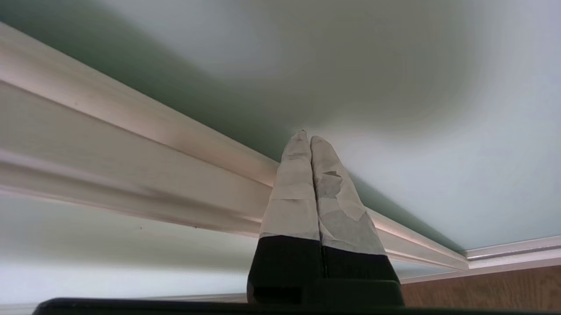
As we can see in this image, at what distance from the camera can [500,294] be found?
0.685 metres

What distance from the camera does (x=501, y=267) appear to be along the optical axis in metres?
0.672
